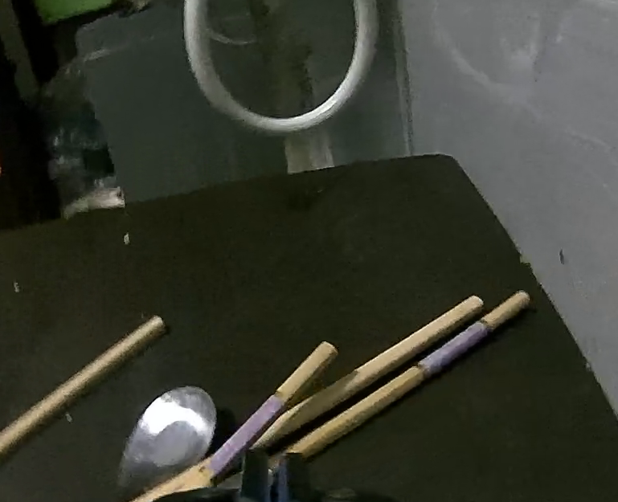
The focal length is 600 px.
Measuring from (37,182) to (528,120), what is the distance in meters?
1.537

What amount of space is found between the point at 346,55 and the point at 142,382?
0.473 m

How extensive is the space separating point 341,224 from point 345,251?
3.5cm

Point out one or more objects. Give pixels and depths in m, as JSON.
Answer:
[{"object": "table", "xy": [262, 264], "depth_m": 0.336}]

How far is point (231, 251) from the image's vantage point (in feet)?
1.171

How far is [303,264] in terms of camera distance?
328 millimetres

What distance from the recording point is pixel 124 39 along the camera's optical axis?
38.49 inches

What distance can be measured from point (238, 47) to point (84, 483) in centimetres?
87.1

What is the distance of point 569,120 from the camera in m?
0.210

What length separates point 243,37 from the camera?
0.950 m

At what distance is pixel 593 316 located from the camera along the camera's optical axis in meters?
0.216

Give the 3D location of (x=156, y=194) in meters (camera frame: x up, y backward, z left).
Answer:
(0.113, -1.128, 0.293)

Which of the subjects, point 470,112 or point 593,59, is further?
point 470,112

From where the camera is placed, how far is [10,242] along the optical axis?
451 millimetres

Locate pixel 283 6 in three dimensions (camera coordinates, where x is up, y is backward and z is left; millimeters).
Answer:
(273, -625, 25)

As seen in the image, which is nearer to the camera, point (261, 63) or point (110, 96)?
point (261, 63)

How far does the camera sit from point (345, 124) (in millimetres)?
675

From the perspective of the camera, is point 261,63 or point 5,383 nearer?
point 5,383
